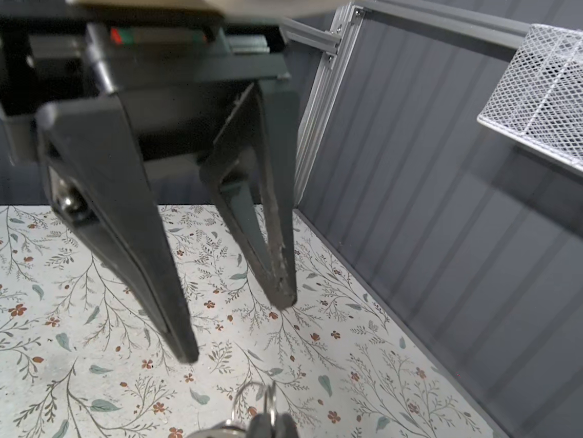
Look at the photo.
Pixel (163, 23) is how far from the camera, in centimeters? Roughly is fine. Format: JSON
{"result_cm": 11}
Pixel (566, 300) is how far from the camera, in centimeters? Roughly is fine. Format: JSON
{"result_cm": 48}
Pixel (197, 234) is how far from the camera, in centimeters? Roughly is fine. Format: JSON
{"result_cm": 68}
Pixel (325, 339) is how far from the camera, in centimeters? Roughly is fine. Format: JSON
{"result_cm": 56}
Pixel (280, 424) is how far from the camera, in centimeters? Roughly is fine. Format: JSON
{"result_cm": 8}
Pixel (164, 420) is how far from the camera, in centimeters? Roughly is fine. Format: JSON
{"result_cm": 37}
